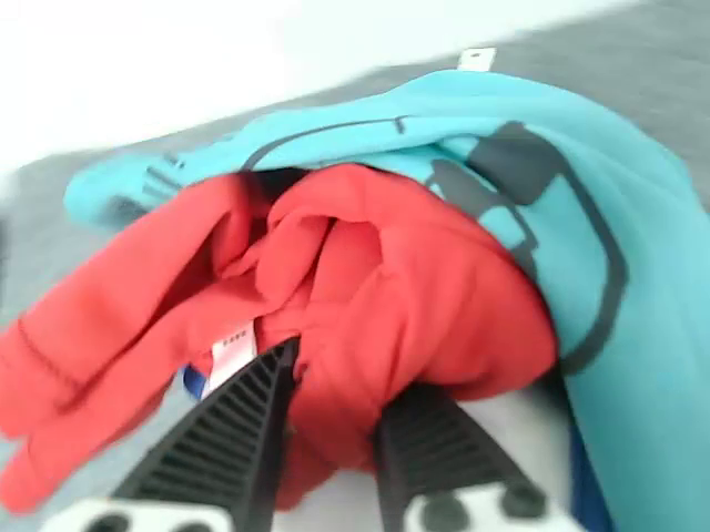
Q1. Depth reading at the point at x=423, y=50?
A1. 0.403 meters.

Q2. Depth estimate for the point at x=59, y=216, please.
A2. 0.475 meters.

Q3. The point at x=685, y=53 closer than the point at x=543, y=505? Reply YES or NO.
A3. NO.

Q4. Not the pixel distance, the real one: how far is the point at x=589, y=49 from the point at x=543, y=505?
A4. 0.373 meters.

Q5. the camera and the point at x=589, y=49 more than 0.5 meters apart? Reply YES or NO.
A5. NO.

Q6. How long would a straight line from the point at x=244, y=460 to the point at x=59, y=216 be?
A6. 0.470 meters.

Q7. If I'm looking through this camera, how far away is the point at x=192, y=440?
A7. 0.093 meters.

